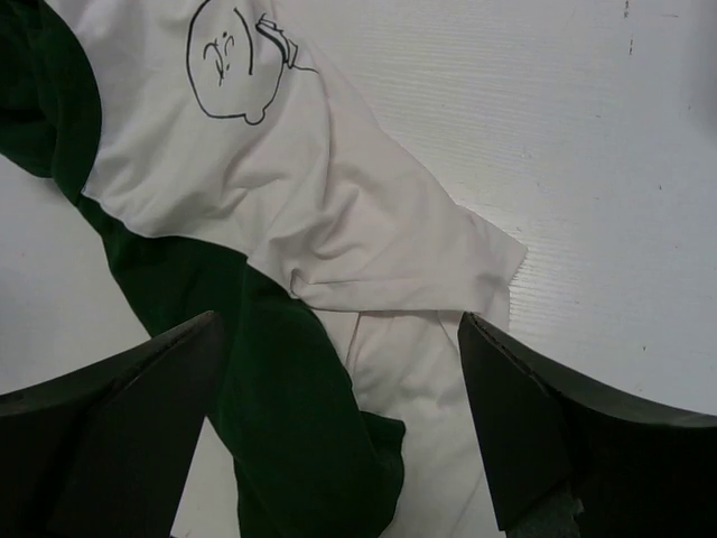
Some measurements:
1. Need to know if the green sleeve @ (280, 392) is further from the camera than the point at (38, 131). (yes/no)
No
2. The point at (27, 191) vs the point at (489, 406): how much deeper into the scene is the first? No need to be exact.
280 millimeters
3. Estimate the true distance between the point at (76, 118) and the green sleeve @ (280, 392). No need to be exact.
239 millimeters
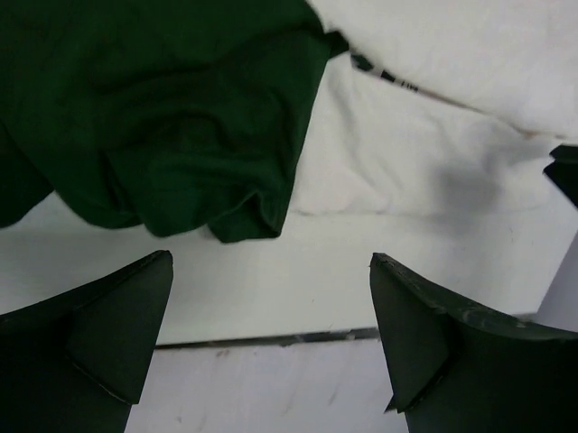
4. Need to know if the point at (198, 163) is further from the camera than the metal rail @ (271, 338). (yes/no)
No
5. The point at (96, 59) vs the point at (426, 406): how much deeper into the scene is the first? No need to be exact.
86 millimeters
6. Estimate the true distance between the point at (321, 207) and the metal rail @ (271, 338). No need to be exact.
130 millimeters
